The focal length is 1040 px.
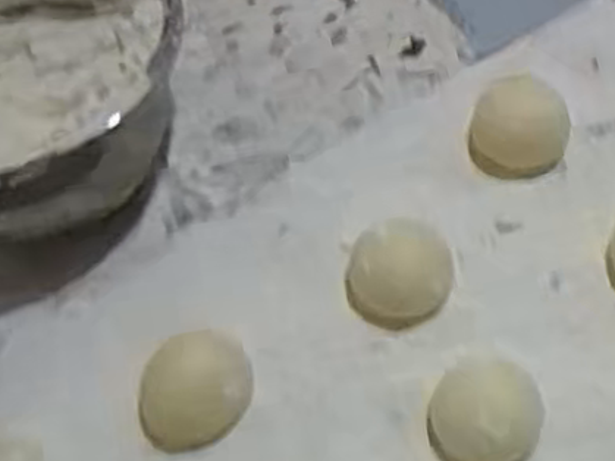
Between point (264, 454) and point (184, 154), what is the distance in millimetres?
243

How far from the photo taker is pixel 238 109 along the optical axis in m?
0.68

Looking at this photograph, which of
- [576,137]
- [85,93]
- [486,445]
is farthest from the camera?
[85,93]

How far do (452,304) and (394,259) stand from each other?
0.133ft

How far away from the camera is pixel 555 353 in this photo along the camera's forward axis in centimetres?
49.7

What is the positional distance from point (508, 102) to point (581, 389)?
0.509ft

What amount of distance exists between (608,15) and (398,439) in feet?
0.86

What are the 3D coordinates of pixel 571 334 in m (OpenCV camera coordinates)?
(0.129, 0.051, 0.500)

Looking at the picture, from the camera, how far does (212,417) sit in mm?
493

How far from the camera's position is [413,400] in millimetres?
497

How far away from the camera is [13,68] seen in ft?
2.20

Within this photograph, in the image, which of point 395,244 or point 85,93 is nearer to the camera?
point 395,244

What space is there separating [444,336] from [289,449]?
0.09 meters

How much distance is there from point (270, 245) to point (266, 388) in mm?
73

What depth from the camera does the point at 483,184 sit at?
0.54 m

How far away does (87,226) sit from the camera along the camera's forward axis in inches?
26.34

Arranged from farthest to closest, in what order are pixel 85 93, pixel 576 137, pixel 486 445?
pixel 85 93 → pixel 576 137 → pixel 486 445

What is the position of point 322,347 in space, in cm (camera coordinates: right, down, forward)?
(0.8, 5.6, 51.3)

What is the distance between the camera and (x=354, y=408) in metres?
0.50

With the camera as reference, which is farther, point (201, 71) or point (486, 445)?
point (201, 71)

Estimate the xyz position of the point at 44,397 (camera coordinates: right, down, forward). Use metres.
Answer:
(-0.123, 0.078, 0.515)

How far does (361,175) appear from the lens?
0.55 metres

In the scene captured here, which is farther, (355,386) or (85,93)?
(85,93)
